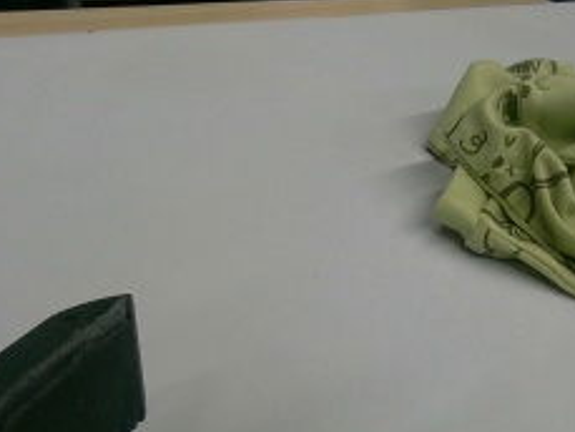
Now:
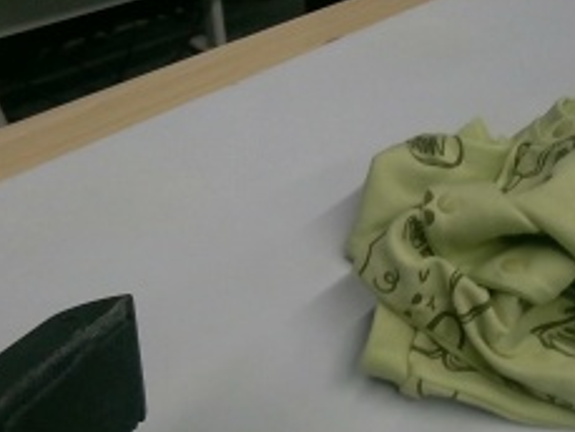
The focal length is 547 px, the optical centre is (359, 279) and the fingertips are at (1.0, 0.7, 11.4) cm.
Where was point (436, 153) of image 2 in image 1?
[531, 71]
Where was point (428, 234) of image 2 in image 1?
[520, 108]
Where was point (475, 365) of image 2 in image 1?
[539, 239]
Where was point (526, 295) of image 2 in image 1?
out of view
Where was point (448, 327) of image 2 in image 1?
[520, 197]
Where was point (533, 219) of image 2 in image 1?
out of view
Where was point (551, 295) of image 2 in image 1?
out of view
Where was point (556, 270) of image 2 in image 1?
out of view
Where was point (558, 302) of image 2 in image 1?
out of view
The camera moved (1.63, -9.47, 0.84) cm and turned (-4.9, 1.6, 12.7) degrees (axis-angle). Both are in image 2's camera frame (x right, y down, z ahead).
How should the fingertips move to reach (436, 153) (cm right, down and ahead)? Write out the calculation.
Same point in image 1: (531, 71)
Lens distortion: small
Corrected for the turn = (531, 71) rotated by (4.9, -1.6, -12.7) degrees = (464, -15)
Shift in y = -15 − 153 = -168 px
Pixels from centre = -15 − 279 = -294 px
Depth = (focal length × move down − pixels from centre × move ahead) ÷ shift = (547 × (-9.47) − (-294) × 0.84) ÷ (-168) = (-5180.09 − (-246.96)) ÷ (-168) = -4933.13 ÷ (-168) = 29.4 cm
Right of the camera = (x − centre x) × depth ÷ focal length = (436 − 359) × 29.4 ÷ 547 = 4.1 cm
Down from the camera = (y − centre y) × depth ÷ focal length = (153 − 279) × 29.4 ÷ 547 = -6.8 cm
Offset = (right, down, depth) − fingertips = (4.1, -6.8, 29.4) − (1.0, 0.7, 11.4) = (3.1, -7.5, 18.0) cm
Would closing now pinch that exact spot? no
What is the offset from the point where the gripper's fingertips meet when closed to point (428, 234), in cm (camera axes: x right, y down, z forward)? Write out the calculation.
Same point in image 1: (520, 108)
Lens distortion: small
Corrected for the turn = (520, 108) rotated by (4.9, -1.6, -12.7) degrees = (461, 26)
Shift in y = 26 − 234 = -208 px
Pixels from centre = 26 − 279 = -253 px
Depth = (focal length × move down − pixels from centre × move ahead) ÷ shift = (547 × (-9.47) − (-253) × 0.84) ÷ (-208) = (-5180.09 − (-212.52)) ÷ (-208) = -4967.57 ÷ (-208) = 23.9 cm
Right of the camera = (x − centre x) × depth ÷ focal length = (428 − 359) × 23.9 ÷ 547 = 3.0 cm
Down from the camera = (y − centre y) × depth ÷ focal length = (234 − 279) × 23.9 ÷ 547 = -2.0 cm
Offset = (right, down, depth) − fingertips = (3.0, -2.0, 23.9) − (1.0, 0.7, 11.4) = (2.0, -2.7, 12.5) cm
Would closing now pinch that exact spot? no
